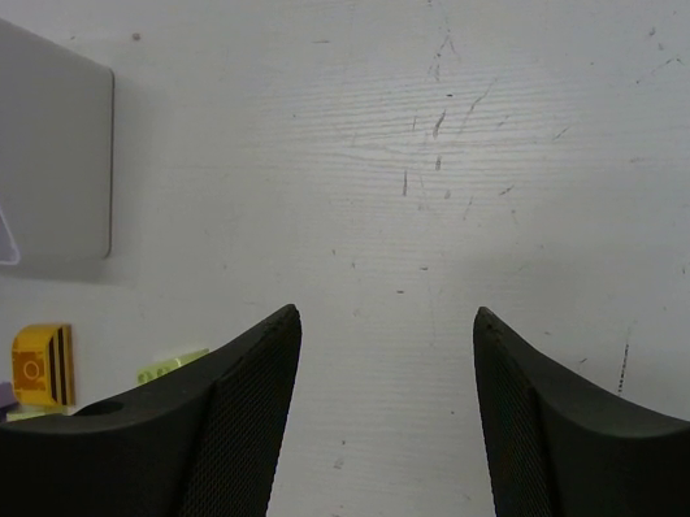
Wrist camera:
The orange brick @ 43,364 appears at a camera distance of 37cm.
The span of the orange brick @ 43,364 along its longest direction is 6cm.
